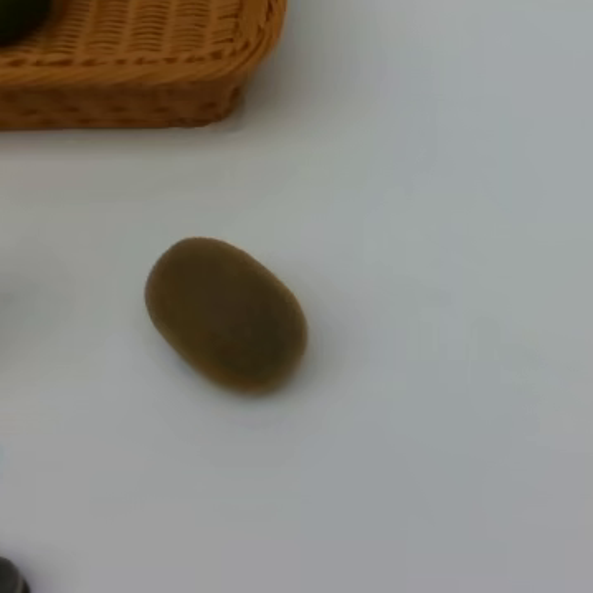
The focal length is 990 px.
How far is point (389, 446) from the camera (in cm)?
41.9
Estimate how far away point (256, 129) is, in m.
0.564
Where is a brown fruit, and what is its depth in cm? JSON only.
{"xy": [227, 313], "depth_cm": 42.6}
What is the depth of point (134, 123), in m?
0.565
